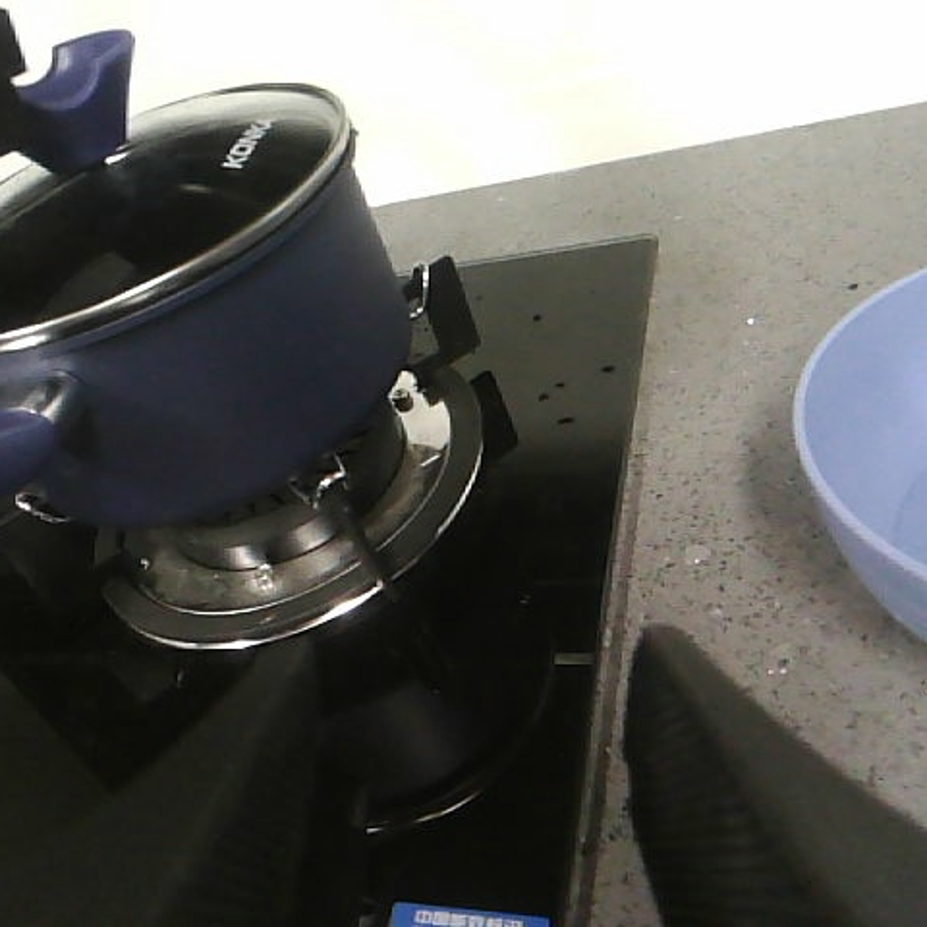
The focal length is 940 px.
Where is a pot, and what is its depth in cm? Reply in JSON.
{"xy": [159, 327], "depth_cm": 26.7}
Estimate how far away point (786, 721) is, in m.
0.281
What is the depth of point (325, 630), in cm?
35.3
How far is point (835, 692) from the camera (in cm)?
28.3
